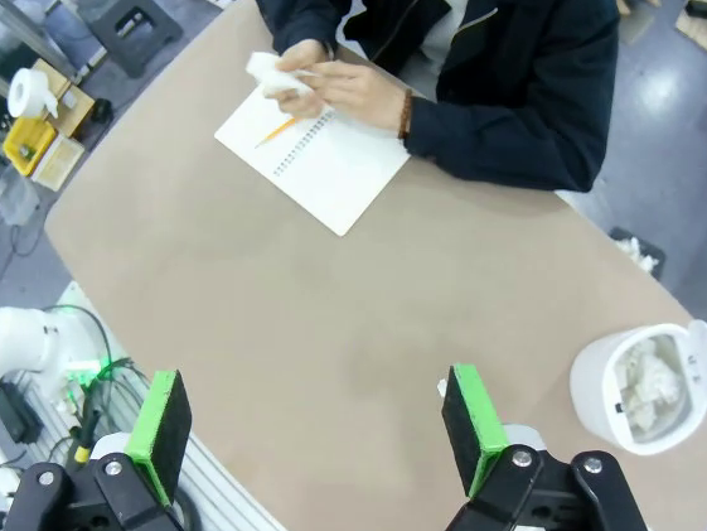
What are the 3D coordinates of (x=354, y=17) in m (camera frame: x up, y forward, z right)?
(0.448, 0.747, 0.002)

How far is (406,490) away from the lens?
0.547 metres

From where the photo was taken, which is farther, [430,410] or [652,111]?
[652,111]

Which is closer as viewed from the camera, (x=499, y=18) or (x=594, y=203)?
(x=499, y=18)

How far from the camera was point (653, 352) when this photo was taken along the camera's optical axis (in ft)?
1.516

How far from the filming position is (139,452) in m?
0.095

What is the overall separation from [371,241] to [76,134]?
1.972m

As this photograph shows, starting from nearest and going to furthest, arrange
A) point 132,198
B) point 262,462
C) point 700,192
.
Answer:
point 262,462 < point 132,198 < point 700,192

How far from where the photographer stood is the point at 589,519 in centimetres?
7.9

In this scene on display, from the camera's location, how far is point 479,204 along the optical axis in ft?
1.978

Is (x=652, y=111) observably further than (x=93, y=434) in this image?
Yes

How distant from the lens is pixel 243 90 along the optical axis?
2.328 feet

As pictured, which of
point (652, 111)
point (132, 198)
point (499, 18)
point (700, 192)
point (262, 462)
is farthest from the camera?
point (652, 111)

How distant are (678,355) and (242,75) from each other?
755 mm

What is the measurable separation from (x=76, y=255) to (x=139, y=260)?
0.151 metres

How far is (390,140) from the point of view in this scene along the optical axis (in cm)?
64.3

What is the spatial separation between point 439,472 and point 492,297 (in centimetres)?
23.8

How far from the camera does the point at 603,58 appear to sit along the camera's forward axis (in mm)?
462

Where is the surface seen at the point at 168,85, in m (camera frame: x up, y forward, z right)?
(0.329, 0.747, -0.337)

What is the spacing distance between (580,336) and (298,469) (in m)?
0.416

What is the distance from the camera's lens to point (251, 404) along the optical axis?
0.607 m

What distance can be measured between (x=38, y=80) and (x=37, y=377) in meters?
1.409

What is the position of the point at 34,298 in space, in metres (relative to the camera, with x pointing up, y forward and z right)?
(-0.150, 1.806, -1.510)
